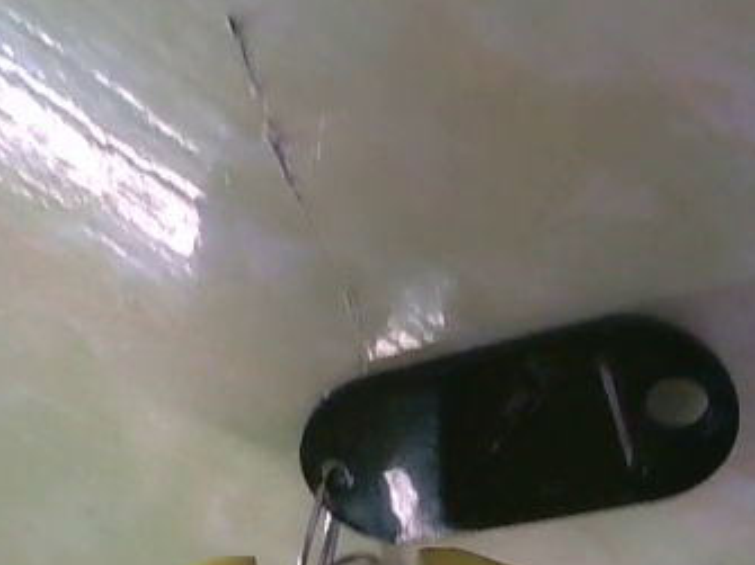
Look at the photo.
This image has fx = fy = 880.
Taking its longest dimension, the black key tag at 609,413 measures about 4.9 centimeters.
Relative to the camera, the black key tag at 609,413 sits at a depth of 9.5 centimeters.
